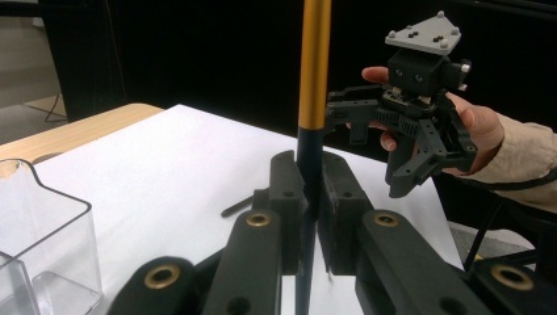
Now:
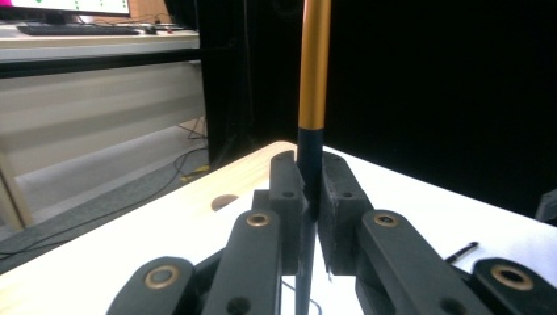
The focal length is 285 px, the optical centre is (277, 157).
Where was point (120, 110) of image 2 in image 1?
out of view
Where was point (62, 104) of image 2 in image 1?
out of view
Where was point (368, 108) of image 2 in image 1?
[242, 79]
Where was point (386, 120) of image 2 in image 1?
[259, 90]
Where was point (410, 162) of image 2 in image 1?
[282, 128]
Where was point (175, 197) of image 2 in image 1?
out of view
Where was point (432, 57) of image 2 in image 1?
[293, 29]
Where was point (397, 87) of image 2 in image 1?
[265, 58]
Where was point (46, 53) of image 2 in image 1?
out of view
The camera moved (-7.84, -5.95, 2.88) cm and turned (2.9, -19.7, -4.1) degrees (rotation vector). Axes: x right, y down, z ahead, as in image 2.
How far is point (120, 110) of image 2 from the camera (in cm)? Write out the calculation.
Match in image 1: out of view, so can't triangulate
Depth by eye ≈ 134.2 cm
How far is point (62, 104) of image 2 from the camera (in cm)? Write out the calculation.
Match in image 1: out of view, so can't triangulate
Depth by eye ≈ 113.4 cm
